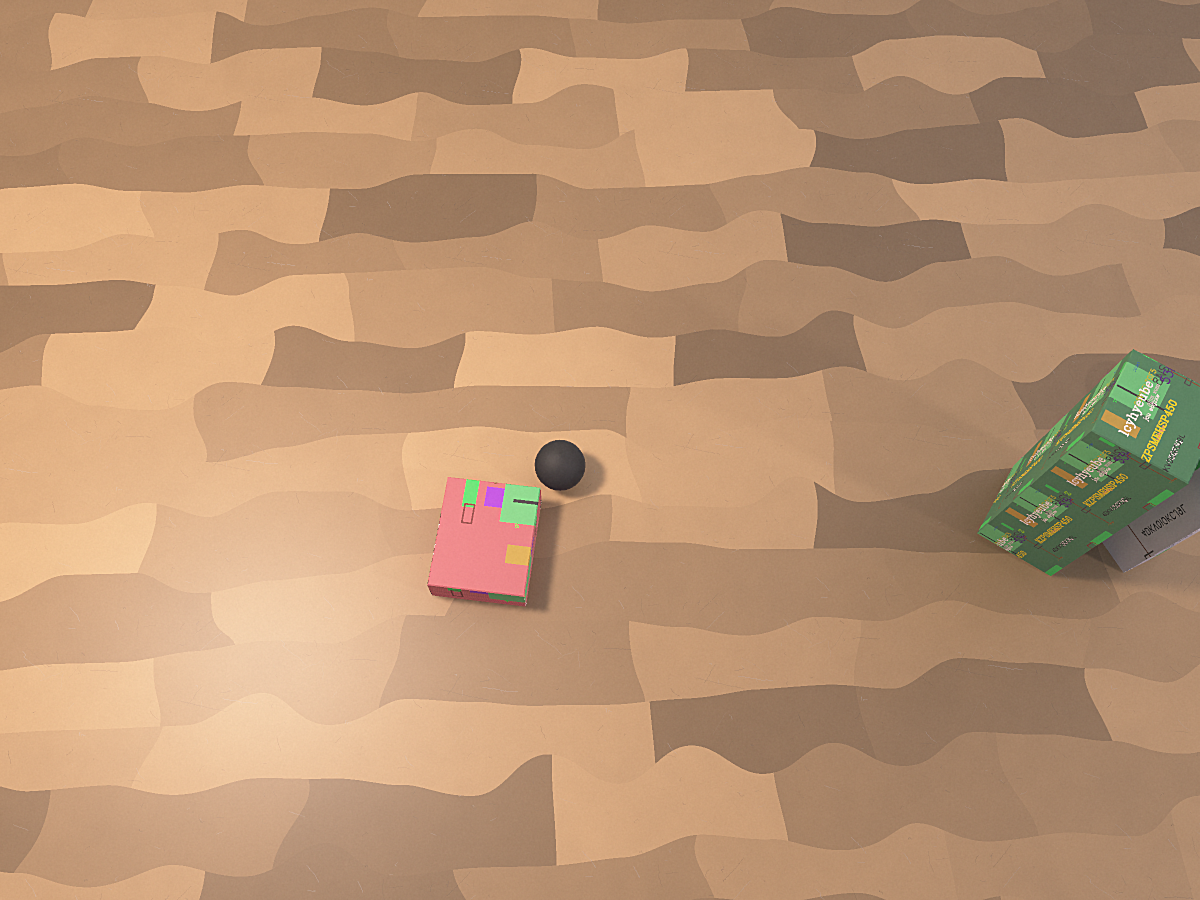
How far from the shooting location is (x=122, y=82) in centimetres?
96.4

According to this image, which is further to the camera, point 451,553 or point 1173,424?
point 451,553

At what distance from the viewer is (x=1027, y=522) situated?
2.452ft

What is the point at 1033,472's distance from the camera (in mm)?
725

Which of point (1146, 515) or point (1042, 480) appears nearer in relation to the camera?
point (1042, 480)

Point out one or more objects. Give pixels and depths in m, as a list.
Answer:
- box [1100,465]: 0.646 m

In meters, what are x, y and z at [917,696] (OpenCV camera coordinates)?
(0.234, 0.182, 0.750)

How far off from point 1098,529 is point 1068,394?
189 mm

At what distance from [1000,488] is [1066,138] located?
37.6 cm

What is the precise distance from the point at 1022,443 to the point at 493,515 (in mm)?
435

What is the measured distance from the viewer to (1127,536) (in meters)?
0.769

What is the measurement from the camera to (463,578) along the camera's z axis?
2.454 ft

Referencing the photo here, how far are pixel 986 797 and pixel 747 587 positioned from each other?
22.2 cm

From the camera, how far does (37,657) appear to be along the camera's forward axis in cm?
74.7

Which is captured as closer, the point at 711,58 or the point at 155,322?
the point at 155,322

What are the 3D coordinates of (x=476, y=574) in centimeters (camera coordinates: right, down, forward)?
(-9.1, 9.2, 74.9)

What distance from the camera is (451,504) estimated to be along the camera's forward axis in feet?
2.529

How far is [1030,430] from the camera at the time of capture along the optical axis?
33.05 inches
